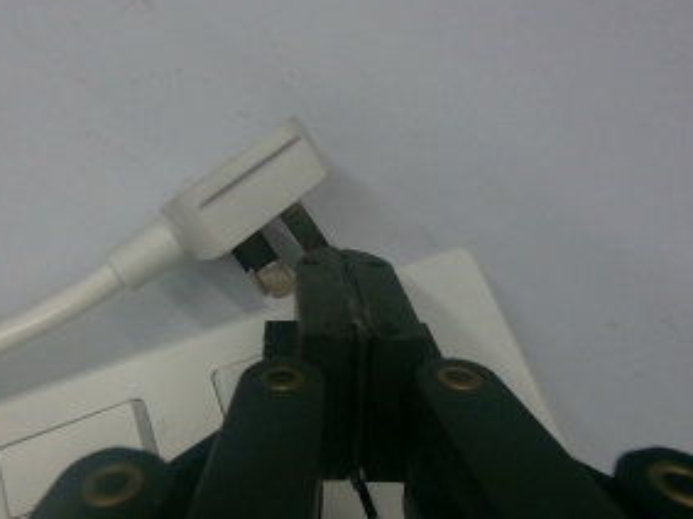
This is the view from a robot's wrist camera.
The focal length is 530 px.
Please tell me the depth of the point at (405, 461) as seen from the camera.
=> around 7.8 cm
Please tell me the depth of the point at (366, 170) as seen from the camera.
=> around 15.2 cm
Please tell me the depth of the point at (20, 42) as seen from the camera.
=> around 15.4 cm
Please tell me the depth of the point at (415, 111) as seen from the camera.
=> around 16.0 cm
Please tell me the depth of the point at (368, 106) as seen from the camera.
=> around 15.9 cm
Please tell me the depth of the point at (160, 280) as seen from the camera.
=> around 13.5 cm
